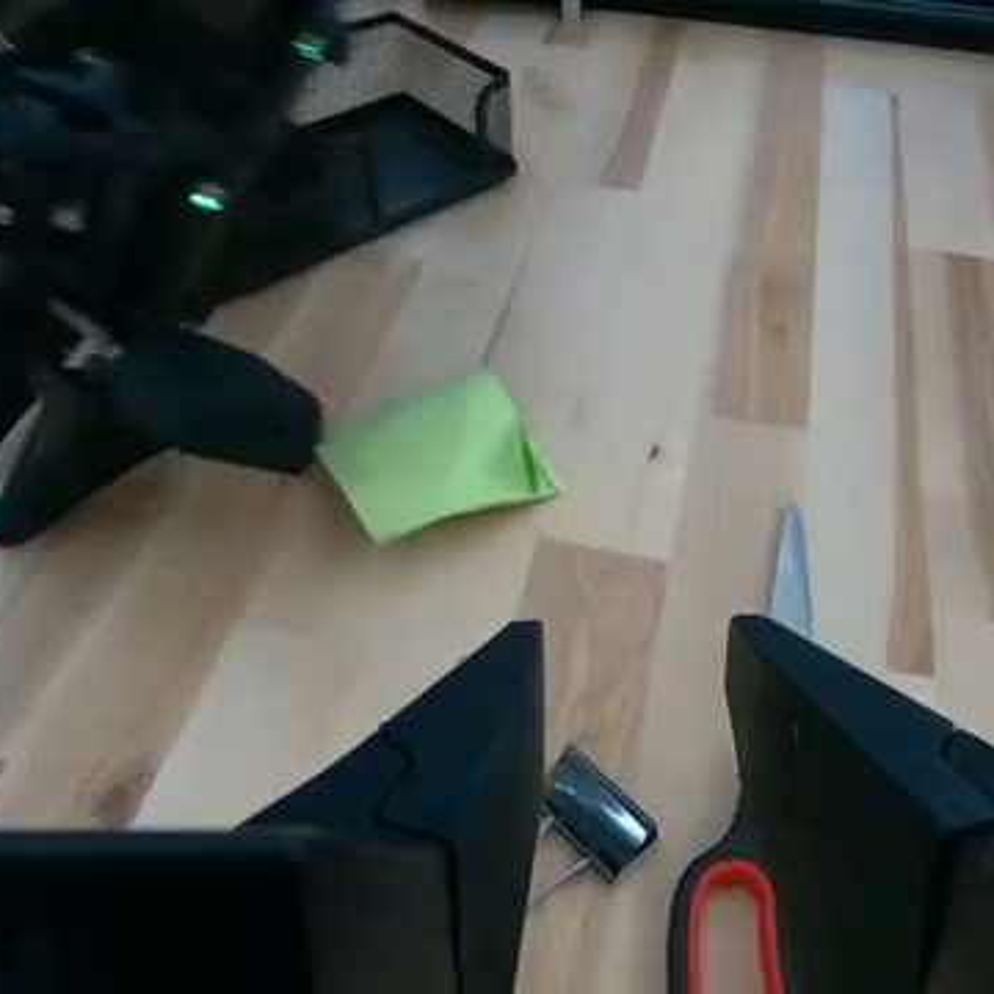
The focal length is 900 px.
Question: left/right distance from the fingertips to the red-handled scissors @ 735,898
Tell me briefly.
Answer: 36 millimeters to the right, more or less.

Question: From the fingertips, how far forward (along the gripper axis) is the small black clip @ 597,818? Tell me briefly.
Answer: About 103 millimeters.

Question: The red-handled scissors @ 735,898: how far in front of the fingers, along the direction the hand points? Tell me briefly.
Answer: About 92 millimeters, forward only.

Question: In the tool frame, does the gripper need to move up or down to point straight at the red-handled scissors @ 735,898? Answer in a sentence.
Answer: For pointing at the red-handled scissors @ 735,898, the required vertical shift in the end effector's frame is down.

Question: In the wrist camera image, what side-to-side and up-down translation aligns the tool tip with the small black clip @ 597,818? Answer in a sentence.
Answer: The offset is 1 millimeter to the left and 108 millimeters down.

